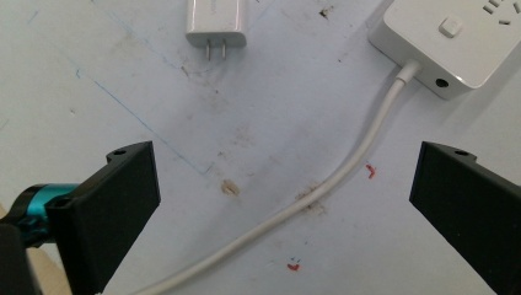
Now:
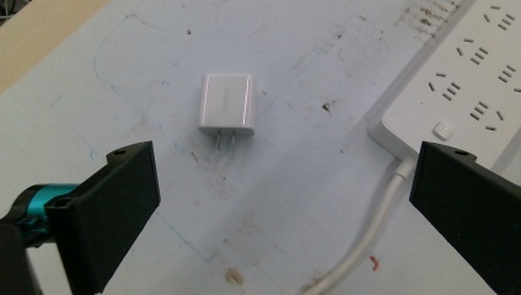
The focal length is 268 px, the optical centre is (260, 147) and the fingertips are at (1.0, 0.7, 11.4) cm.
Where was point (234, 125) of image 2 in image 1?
[223, 30]
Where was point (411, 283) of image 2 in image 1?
[406, 189]
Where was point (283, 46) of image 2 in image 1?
out of view
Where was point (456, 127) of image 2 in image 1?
[466, 22]
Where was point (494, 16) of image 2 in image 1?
out of view
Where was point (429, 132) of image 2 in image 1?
[436, 29]
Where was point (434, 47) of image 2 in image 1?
out of view
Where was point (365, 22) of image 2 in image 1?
out of view
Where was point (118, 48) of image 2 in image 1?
out of view
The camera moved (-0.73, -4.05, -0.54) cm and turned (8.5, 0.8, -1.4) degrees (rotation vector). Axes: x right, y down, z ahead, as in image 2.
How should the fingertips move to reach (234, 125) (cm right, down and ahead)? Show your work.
In image 1: (223, 30)
Lens distortion: small
With the camera's turn undone = (223, 30) rotated by (-8.5, -0.8, 1.4) degrees = (223, 74)
Disparity in y = 74 - 125 = -51 px
Pixels from centre = 74 - 147 = -73 px
Depth = (focal length * move down - pixels from centre * move ahead) / disparity = (268 * (-4.05) - (-73) * (-0.54)) / (-51) = (-1085.4 - 39.42) / (-51) = -1124.82 / (-51) = 22.1 cm
Right of the camera = (x - centre x) * depth / focal length = (234 - 260) * 22.1 / 268 = -2.1 cm
Down from the camera = (y - centre y) * depth / focal length = (125 - 147) * 22.1 / 268 = -1.8 cm
From the fingertips = (right, down, depth) - fingertips = (-2.1, -1.8, 22.1) - (1.0, 0.7, 11.4) = (-3.1, -2.5, 10.7) cm
If I closed now, would that point be between the fingertips? no
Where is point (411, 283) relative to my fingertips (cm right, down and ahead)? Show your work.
In image 1: (406, 189)
Lens distortion: small
With the camera's turn undone = (406, 189) rotated by (-8.5, -0.8, 1.4) degrees = (405, 234)
Disparity in y = 234 - 283 = -49 px
Pixels from centre = 234 - 147 = 87 px
Depth = (focal length * move down - pixels from centre * move ahead) / disparity = (268 * (-4.05) - 87 * (-0.54)) / (-49) = (-1085.4 - (-46.98)) / (-49) = -1038.42 / (-49) = 21.2 cm
Right of the camera: about 12.0 cm
Down from the camera: about 10.9 cm
From the fingertips = (right, down, depth) - fingertips = (12.0, 10.9, 21.2) - (1.0, 0.7, 11.4) = (11.0, 10.2, 9.8) cm
If I closed now, would that point be between the fingertips? no
